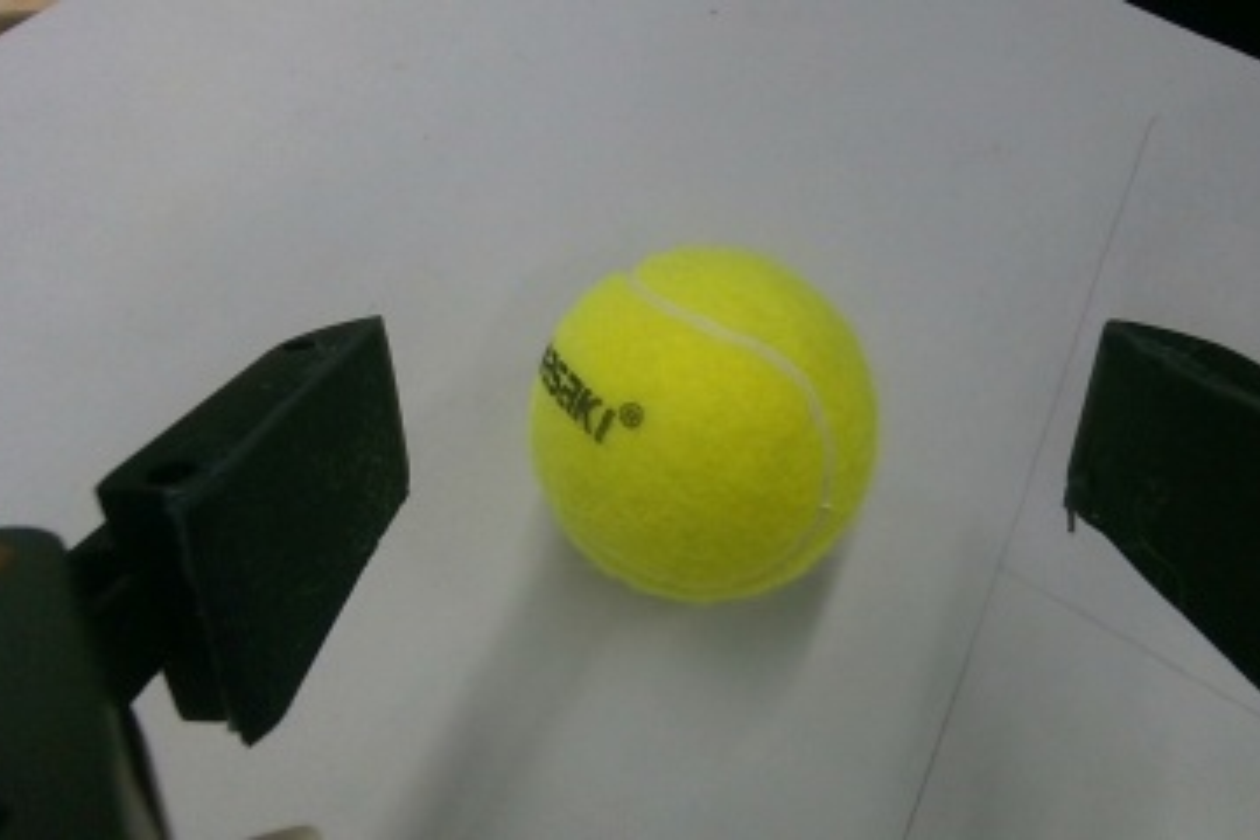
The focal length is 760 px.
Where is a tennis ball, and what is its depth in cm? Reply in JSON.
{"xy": [701, 425], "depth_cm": 11.7}
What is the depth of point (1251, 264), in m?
0.24
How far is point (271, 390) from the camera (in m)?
0.08
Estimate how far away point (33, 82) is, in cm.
20.0
